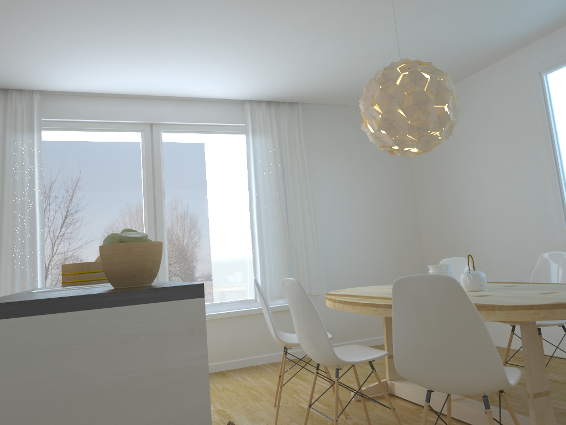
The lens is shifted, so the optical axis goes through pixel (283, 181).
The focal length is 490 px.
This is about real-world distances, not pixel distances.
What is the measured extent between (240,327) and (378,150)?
258cm

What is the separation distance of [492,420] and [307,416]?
3.77ft

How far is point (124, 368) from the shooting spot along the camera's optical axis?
1.28 metres

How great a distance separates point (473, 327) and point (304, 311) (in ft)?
3.08

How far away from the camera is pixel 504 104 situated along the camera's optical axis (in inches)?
183

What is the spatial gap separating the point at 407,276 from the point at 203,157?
355 cm

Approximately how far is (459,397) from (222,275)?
264 cm

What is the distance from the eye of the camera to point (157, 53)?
12.8 ft

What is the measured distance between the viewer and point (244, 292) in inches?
197

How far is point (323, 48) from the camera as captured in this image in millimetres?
4085

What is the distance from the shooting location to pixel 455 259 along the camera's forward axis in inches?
163

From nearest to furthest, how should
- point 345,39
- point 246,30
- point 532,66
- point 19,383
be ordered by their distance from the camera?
point 19,383
point 246,30
point 345,39
point 532,66

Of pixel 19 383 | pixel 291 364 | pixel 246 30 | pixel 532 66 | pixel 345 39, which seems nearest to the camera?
pixel 19 383

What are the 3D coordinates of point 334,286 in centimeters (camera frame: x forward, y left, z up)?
(529, -55, -113)

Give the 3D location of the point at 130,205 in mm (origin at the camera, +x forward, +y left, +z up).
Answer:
(4752, 1485, -227)

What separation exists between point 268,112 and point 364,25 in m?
1.83

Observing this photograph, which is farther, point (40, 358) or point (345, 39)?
point (345, 39)

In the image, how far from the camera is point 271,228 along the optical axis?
16.5ft

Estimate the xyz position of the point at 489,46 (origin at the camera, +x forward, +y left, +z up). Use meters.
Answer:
(4.33, -1.83, 1.19)

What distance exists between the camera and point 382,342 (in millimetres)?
5376

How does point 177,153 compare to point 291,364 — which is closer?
point 291,364

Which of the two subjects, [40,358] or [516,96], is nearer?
[40,358]

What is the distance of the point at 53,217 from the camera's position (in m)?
4.48
